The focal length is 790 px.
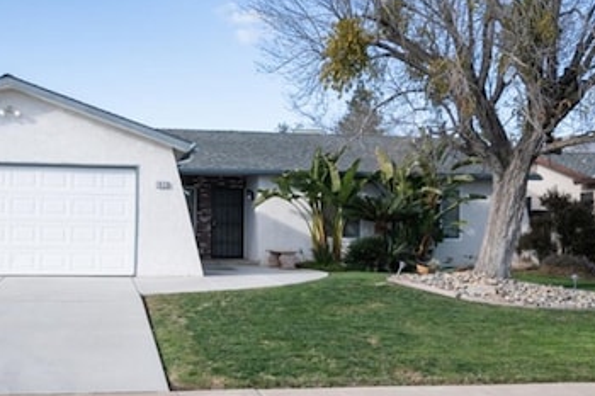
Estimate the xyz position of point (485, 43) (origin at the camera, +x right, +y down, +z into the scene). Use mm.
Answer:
(3115, -2586, 13684)

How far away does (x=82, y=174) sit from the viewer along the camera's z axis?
51.5 feet

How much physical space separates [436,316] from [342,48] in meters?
4.62

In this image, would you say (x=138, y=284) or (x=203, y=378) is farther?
(x=138, y=284)

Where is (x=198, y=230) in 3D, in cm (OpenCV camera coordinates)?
(-284, 92, 2227)

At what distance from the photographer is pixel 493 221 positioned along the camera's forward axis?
1494 cm

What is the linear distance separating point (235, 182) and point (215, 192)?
0.66 meters

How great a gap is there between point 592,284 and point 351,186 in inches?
225

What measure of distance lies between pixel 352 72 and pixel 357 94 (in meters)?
0.80

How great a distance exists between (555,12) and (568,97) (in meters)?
1.42

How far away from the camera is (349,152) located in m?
23.5

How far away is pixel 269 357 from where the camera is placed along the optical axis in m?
8.74

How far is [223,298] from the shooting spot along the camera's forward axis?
12472 mm

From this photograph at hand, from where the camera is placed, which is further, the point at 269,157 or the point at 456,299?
the point at 269,157

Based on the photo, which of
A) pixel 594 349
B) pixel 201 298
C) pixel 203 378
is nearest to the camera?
pixel 203 378

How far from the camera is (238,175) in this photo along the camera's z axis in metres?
22.0

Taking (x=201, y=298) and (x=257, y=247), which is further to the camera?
(x=257, y=247)

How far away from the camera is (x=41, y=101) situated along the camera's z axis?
15.5m

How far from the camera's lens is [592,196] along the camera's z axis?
86.3ft

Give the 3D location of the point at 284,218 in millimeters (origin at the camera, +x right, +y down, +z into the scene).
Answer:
(-359, 552, 21177)

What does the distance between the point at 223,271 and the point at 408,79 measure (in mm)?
6366

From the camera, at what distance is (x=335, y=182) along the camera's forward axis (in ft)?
63.4

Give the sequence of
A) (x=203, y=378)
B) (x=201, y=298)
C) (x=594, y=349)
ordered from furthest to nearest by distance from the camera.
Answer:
(x=201, y=298), (x=594, y=349), (x=203, y=378)
